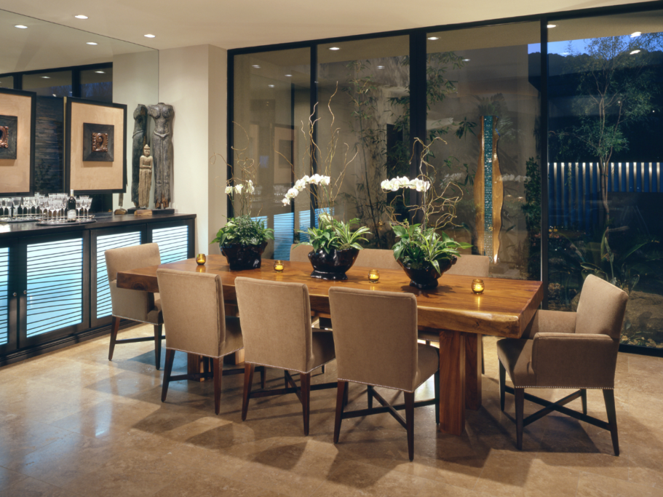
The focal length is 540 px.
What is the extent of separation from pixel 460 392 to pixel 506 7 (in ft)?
10.9

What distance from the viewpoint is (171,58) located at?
6078 mm

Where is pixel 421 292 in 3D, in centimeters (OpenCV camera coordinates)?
(52, 26, 317)

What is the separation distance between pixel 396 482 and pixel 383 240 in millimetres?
3218

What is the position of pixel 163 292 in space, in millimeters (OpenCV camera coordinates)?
(-1028, 267, 3332)

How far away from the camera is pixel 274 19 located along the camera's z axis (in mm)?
4964

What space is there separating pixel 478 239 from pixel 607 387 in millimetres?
2450

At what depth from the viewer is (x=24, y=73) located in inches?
194

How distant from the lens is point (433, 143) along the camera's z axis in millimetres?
5242

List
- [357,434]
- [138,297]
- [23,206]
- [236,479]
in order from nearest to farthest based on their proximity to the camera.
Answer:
1. [236,479]
2. [357,434]
3. [138,297]
4. [23,206]

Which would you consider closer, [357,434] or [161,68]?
[357,434]

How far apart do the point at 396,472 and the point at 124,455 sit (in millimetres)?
1409

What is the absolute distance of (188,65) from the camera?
6.01 meters

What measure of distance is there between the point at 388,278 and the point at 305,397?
1.03m

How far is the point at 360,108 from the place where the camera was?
5528 mm

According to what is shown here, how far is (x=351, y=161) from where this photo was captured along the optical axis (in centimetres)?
560

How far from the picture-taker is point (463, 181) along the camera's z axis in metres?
5.11

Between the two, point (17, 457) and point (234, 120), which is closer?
point (17, 457)

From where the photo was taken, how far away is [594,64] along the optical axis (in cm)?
457

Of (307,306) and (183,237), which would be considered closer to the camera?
(307,306)

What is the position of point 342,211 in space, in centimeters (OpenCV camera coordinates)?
(11, -39, 564)

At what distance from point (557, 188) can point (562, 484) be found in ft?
9.62

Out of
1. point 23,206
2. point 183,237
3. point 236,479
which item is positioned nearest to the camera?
point 236,479
